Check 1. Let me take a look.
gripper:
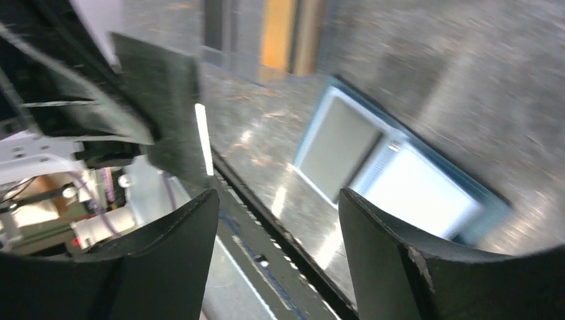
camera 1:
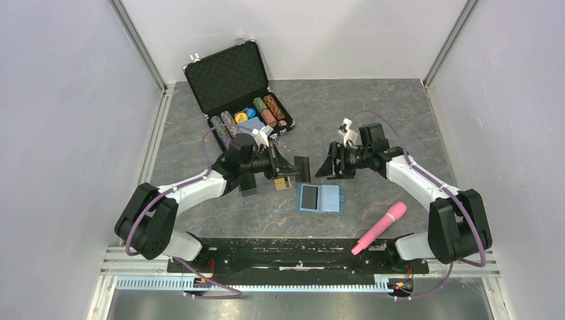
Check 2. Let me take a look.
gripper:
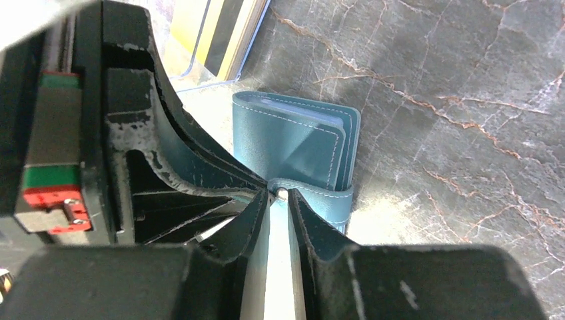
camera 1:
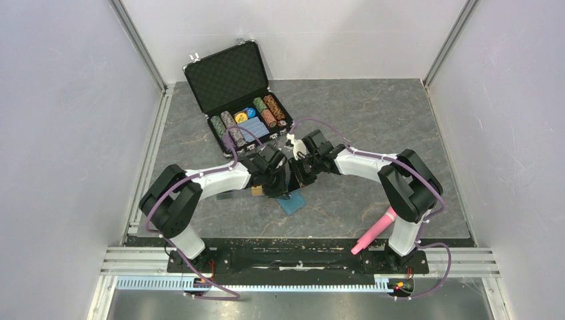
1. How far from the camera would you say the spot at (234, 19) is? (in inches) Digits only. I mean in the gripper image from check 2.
6
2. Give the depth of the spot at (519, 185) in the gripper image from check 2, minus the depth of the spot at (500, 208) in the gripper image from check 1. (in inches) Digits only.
-2
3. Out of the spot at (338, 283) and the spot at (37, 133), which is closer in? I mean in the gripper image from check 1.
spot at (37, 133)
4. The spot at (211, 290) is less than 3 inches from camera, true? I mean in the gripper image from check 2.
Yes.
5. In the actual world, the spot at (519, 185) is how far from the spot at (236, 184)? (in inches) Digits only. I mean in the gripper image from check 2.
5
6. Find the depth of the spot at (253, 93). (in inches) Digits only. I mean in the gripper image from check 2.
6
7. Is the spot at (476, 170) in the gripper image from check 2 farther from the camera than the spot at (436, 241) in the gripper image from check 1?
Yes.
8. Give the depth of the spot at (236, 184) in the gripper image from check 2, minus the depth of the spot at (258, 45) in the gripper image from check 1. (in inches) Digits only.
-7
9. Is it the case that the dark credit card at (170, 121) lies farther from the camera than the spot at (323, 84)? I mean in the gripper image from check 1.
No.
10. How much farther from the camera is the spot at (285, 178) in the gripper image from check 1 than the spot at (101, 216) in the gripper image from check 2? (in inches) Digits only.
10
